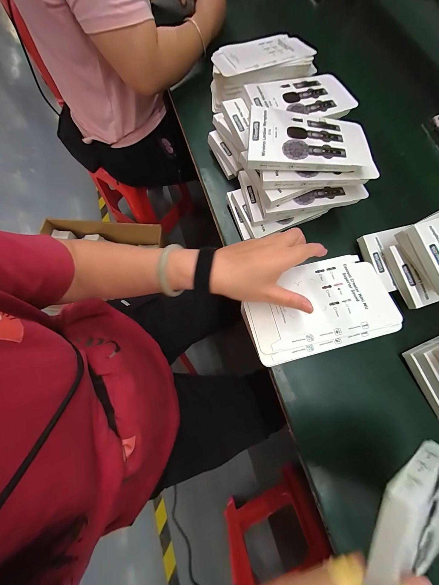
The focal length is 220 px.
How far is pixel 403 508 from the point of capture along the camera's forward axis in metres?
0.16

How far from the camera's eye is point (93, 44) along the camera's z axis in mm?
457

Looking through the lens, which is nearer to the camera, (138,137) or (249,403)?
(249,403)

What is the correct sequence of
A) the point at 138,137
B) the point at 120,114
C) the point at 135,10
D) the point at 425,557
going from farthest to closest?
the point at 138,137 → the point at 120,114 → the point at 135,10 → the point at 425,557

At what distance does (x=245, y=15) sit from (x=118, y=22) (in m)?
0.66

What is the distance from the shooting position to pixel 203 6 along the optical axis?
0.54m

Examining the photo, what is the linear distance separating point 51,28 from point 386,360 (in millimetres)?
902

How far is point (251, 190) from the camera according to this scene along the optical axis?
15.38 inches

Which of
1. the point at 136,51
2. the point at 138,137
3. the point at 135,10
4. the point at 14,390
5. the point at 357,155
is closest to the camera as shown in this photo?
the point at 14,390

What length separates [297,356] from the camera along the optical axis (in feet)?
1.00

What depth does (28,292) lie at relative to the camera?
247mm

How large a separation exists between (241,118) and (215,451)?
2.256ft

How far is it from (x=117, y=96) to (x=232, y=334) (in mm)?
862

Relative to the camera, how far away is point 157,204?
133.0 centimetres

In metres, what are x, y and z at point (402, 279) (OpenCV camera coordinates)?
(0.285, -0.021, 0.349)

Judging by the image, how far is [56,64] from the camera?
548 millimetres

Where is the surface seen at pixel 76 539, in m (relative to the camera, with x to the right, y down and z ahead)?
(-0.126, 0.218, 0.198)

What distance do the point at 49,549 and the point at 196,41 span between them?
85.0cm

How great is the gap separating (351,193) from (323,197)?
0.04 metres

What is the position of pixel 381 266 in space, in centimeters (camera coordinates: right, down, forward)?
(26.8, -4.3, 37.2)

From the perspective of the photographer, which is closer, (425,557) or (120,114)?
(425,557)

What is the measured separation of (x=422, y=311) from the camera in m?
0.35
